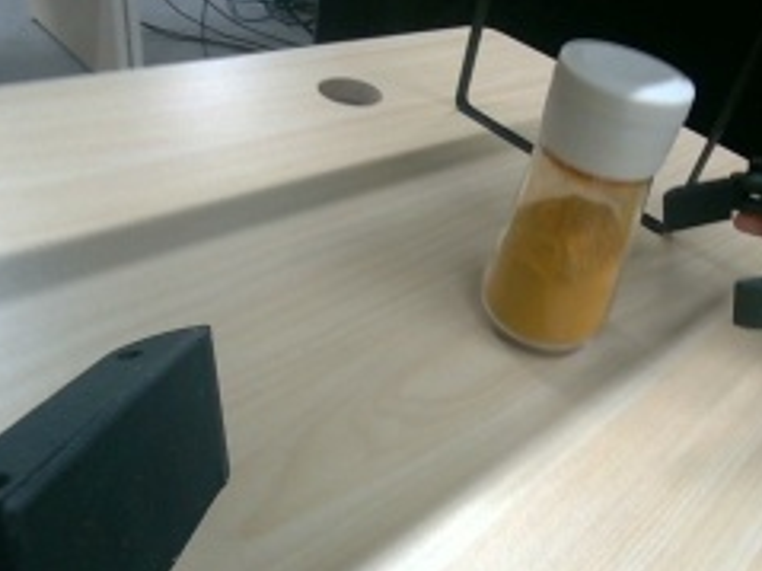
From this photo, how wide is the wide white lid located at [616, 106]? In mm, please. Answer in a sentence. Measured across, the wide white lid located at [616, 106] comes to 54mm.
